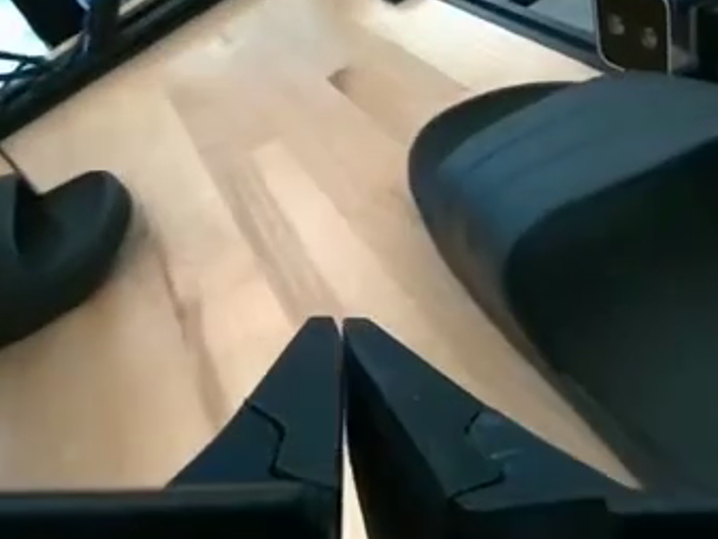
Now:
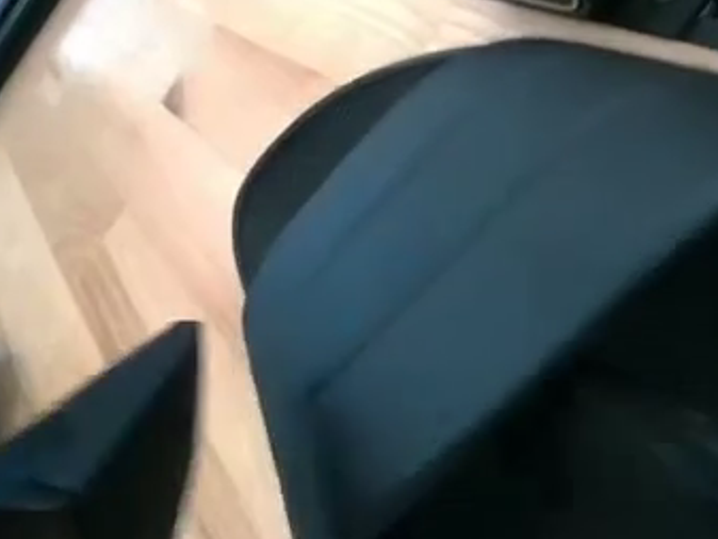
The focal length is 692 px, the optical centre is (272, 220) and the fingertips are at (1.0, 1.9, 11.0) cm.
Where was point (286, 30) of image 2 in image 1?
[446, 57]
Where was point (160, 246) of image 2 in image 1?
[307, 164]
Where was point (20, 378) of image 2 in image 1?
[151, 229]
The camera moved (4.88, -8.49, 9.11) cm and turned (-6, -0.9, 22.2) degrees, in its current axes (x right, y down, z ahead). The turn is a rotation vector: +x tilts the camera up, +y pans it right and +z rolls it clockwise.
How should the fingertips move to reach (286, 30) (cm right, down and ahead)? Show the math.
Match in image 1: (446, 57)
Lens distortion: small
Corrected for the turn = (446, 57) rotated by (6, 0.9, -22.2) degrees = (372, -79)
Disparity in y = -79 - 30 = -109 px
Pixels from centre = -79 - 220 = -299 px
Depth = (focal length * move down - pixels from centre * move ahead) / disparity = (692 * (-8.49) - (-299) * 9.11) / (-109) = (-5875.08 - (-2723.89)) / (-109) = -3151.19 / (-109) = 28.9 cm
Right of the camera = (x - centre x) * depth / focal length = (286 - 272) * 28.9 / 692 = 0.6 cm
Down from the camera = (y - centre y) * depth / focal length = (30 - 220) * 28.9 / 692 = -7.9 cm
Offset = (right, down, depth) - fingertips = (0.6, -7.9, 28.9) - (1.0, 1.9, 11.0) = (-0.4, -9.8, 17.9) cm
Between the fingers? no
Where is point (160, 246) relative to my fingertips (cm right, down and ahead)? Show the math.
Match in image 1: (307, 164)
Lens distortion: small
Corrected for the turn = (307, 164) rotated by (6, 0.9, -22.2) degrees = (280, 81)
Disparity in y = 81 - 246 = -165 px
Pixels from centre = 81 - 220 = -139 px
Depth = (focal length * move down - pixels from centre * move ahead) / disparity = (692 * (-8.49) - (-139) * 9.11) / (-165) = (-5875.08 - (-1266.29)) / (-165) = -4608.79 / (-165) = 27.9 cm
Right of the camera = (x - centre x) * depth / focal length = (160 - 272) * 27.9 / 692 = -4.5 cm
Down from the camera = (y - centre y) * depth / focal length = (246 - 220) * 27.9 / 692 = 1.0 cm
Offset = (right, down, depth) - fingertips = (-4.5, 1.0, 27.9) - (1.0, 1.9, 11.0) = (-5.5, -0.9, 16.9) cm
Between the fingers? no
